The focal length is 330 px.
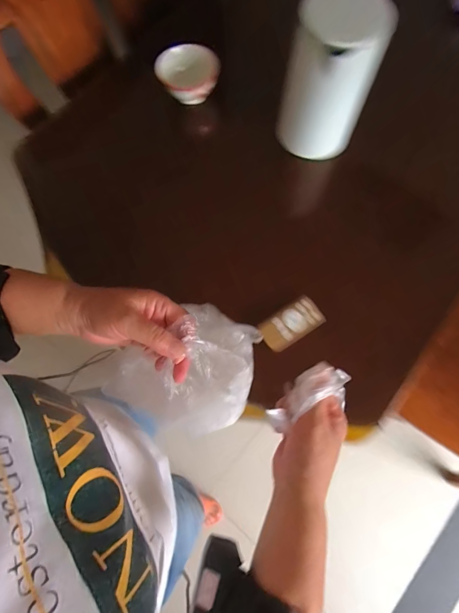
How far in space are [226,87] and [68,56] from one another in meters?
0.600

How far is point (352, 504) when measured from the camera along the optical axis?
1.252 metres

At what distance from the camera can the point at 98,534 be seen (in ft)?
0.688

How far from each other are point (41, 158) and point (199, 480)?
110.8 cm

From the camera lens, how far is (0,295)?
29.8 centimetres

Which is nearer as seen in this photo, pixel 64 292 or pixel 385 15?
pixel 64 292

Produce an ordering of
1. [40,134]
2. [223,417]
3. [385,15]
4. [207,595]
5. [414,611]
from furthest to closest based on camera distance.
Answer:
[414,611] → [40,134] → [385,15] → [223,417] → [207,595]

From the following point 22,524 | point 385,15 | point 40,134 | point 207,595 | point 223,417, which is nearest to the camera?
point 22,524

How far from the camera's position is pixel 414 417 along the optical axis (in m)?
0.837

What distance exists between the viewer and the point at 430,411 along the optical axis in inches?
33.65

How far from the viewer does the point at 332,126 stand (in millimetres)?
613

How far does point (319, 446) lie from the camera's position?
0.979ft

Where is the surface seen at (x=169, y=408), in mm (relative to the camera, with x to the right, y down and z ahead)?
(-66, 111, 357)

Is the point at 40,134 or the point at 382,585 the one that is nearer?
the point at 40,134

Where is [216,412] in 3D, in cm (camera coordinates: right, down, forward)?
(-1.6, 12.5, 39.0)

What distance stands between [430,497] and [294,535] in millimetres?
1194

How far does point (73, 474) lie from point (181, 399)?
0.461 feet

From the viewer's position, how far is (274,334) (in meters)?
0.563

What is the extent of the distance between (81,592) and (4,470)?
0.078m

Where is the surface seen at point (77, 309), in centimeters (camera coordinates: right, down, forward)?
(-13.8, 0.3, 29.9)

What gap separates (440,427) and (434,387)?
0.335 feet

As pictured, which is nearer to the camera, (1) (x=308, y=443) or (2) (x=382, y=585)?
(1) (x=308, y=443)

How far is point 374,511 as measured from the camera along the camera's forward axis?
4.012 ft
